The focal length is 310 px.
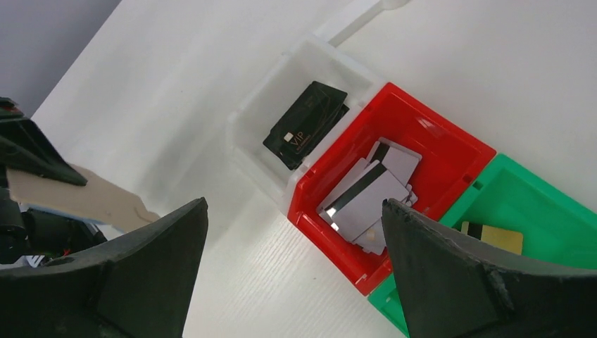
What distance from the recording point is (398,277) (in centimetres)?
12.6

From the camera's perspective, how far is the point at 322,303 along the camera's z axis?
1.141ft

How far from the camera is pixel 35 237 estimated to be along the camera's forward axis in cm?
42.2

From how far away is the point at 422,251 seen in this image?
0.101 m

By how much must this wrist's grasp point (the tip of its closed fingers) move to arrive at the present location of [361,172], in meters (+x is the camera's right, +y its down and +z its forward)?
(0.077, -0.014, 0.206)

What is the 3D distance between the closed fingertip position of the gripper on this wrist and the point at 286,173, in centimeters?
24.8

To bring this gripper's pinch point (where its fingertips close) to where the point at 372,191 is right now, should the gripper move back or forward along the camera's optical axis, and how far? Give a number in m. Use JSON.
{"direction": "forward", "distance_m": 0.197}

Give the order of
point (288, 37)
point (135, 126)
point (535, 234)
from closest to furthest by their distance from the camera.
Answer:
1. point (535, 234)
2. point (288, 37)
3. point (135, 126)

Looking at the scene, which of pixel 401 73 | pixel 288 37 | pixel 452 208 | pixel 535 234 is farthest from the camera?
pixel 288 37

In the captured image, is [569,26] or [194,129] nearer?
[569,26]

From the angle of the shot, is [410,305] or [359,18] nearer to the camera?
[410,305]

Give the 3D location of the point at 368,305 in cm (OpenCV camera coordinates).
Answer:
(7.9, 14.9, 33.4)

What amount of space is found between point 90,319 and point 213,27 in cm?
52.6

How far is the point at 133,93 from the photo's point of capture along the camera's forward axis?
526mm

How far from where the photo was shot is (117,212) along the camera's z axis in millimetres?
316

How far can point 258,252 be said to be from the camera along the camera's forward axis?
38.6cm

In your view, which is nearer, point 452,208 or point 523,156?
point 452,208

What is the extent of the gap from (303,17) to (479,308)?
1.531 ft

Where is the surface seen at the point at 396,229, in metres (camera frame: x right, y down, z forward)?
(0.042, 0.025, 0.128)

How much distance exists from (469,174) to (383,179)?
9.7 cm

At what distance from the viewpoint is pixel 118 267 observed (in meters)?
0.075

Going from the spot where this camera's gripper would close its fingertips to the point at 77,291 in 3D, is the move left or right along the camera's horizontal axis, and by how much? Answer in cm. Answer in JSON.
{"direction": "left", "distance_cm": 4.3}

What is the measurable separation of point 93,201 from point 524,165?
44.7cm

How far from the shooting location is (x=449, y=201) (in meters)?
0.264

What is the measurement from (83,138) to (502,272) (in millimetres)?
640

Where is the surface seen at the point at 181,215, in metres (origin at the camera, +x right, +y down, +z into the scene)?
(-0.045, 0.017, 0.118)

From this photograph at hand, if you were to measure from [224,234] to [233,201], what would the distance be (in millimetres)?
46
